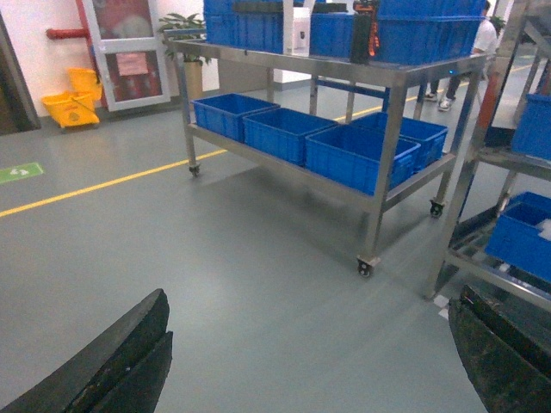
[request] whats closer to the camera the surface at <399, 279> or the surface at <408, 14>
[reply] Weighing the surface at <399, 279> against the surface at <408, 14> for camera distance, the nearer is the surface at <408, 14>.
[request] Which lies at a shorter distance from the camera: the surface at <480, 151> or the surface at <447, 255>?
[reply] Looking at the surface at <480, 151> and the surface at <447, 255>, what sits nearer the lens is the surface at <480, 151>.
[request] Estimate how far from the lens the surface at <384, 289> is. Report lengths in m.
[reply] The distance between the lens and the surface at <384, 289> is 1.5 metres.
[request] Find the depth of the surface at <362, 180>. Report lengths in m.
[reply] The z-distance from the camera to the surface at <362, 180> is 1.5 metres.
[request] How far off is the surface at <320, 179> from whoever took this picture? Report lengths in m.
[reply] From where the picture was taken, the surface at <320, 179> is about 1.6 metres away.
